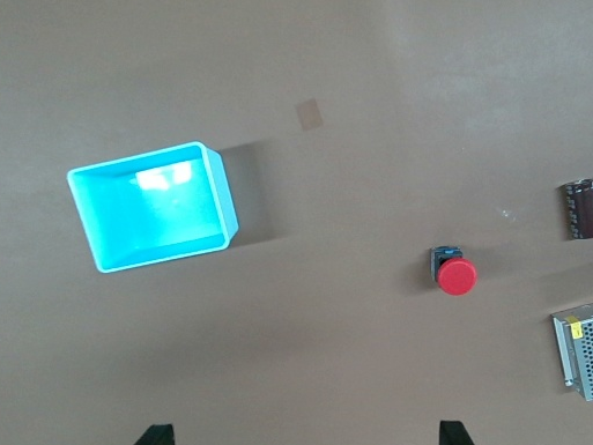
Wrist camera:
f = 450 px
1. Tell me the horizontal and vertical moves to align the end effector with the cyan box seen at x=139, y=157. [centimeters]
Left by 18.6 centimetres, then up by 14.2 centimetres
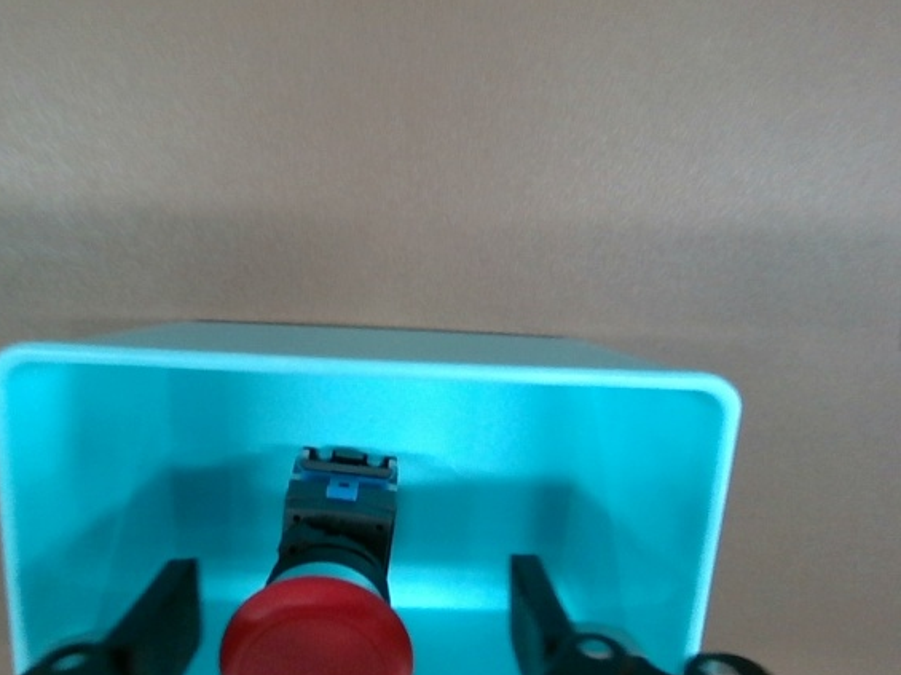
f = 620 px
2. Tell me the horizontal and vertical moves to align the end effector with the cyan box seen at x=56, y=482. [centimeters]
Left by 6.2 centimetres, then up by 3.5 centimetres
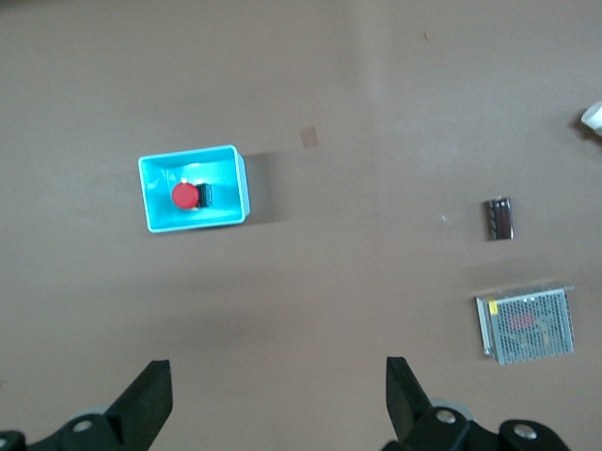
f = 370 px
3. Tell me the horizontal and vertical moves to align the end effector with the red button seen at x=185, y=195. [centimeters]
Left by 15.5 centimetres, then up by 7.9 centimetres
